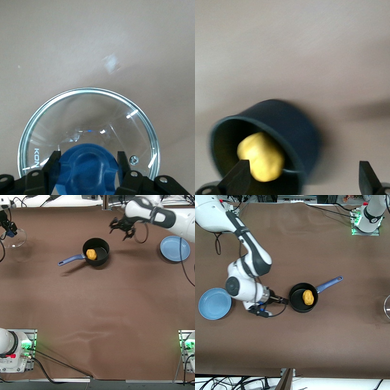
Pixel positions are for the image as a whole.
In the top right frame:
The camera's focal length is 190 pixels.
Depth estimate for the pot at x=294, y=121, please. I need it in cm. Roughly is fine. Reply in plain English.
The camera is 28 cm from the pot at x=294, y=121.

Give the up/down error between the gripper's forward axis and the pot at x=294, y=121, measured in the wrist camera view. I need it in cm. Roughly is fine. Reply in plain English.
Looks like 1 cm up.

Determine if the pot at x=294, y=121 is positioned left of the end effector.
Yep

